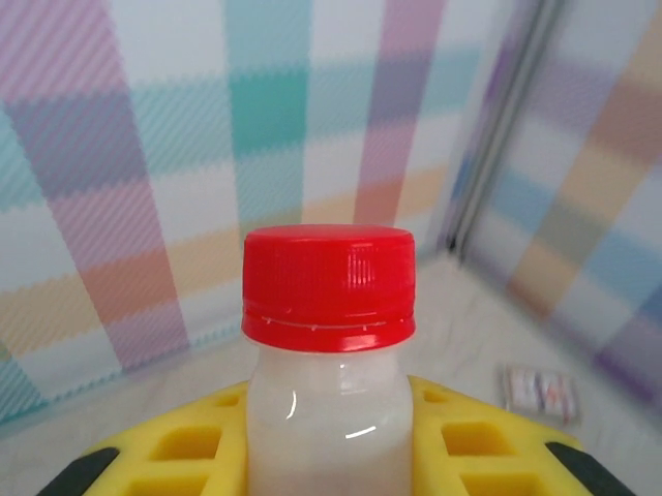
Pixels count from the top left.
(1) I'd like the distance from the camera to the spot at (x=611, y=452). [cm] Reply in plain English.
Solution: Along the camera's viewing axis, the spot at (x=611, y=452) is 48.1 centimeters out.
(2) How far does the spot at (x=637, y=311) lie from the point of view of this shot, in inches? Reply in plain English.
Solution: From the viewpoint of this photo, the spot at (x=637, y=311) is 21.9 inches away.
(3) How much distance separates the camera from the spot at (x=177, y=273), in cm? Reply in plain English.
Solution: The distance from the camera to the spot at (x=177, y=273) is 48.0 centimeters.
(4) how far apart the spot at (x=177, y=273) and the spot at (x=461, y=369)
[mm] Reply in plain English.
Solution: Going straight from the spot at (x=177, y=273) to the spot at (x=461, y=369) covers 393 millimeters.
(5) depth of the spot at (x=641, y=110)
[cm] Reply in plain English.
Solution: From the lens, the spot at (x=641, y=110) is about 48.8 centimeters away.
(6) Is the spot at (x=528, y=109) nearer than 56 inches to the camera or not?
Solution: yes
